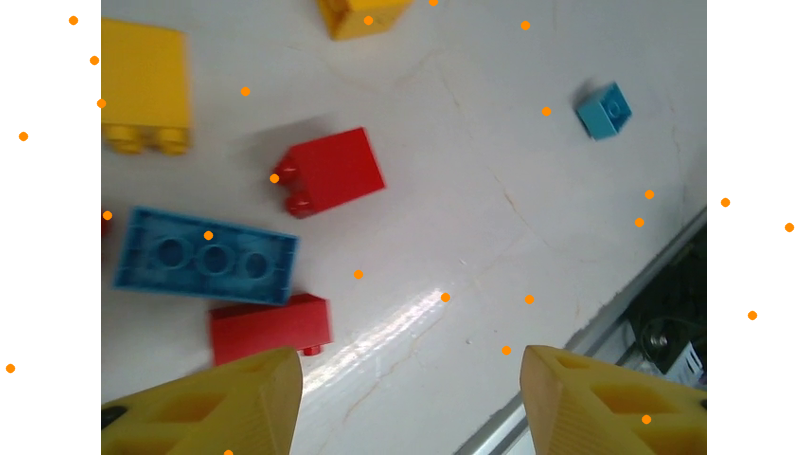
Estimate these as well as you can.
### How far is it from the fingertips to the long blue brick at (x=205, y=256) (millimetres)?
106

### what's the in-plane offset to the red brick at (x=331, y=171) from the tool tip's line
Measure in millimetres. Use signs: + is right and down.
-35, -22

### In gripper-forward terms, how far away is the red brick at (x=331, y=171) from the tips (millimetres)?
94

